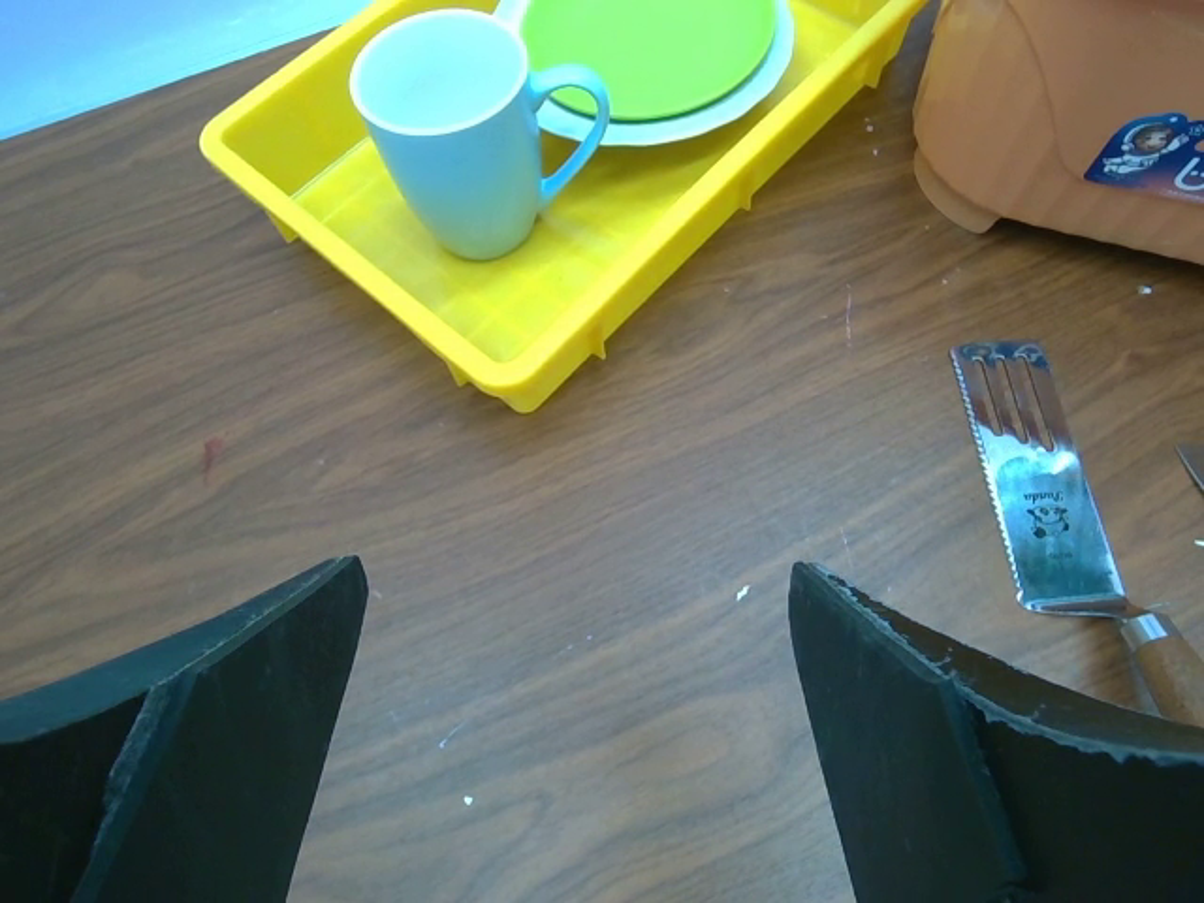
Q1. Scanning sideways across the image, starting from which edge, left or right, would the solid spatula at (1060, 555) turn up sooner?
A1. Right

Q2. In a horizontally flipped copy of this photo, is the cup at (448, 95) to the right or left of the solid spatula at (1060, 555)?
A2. Right

